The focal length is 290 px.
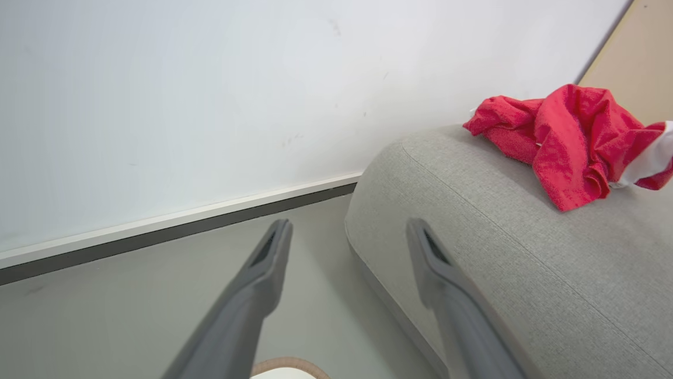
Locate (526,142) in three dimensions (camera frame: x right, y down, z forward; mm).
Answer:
(279, -70, 411)

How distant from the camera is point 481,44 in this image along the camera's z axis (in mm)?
811

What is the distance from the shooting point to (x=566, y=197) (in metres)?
0.36

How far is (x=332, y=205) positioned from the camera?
0.83m

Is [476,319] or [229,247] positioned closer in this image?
[476,319]

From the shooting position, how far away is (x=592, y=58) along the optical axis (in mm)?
1297

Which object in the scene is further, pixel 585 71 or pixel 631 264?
pixel 585 71

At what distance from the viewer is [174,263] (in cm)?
58.1

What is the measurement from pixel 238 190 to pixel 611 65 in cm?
155.7

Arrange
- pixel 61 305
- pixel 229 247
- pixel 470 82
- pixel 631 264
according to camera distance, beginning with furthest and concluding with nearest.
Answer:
pixel 470 82
pixel 229 247
pixel 61 305
pixel 631 264

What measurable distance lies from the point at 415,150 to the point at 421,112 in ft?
1.44

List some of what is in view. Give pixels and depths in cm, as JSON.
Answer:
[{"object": "seat", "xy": [553, 285], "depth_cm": 30.8}, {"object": "clothing", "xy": [575, 139], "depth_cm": 37.6}]

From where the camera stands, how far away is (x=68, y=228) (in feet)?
1.60

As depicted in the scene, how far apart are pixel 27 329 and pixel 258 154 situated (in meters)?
0.49

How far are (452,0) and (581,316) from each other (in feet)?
2.23

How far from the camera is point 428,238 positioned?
0.305 ft

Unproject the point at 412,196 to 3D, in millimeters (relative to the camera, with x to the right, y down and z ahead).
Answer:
(117, 11, 435)

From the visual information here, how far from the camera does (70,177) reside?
0.45 meters
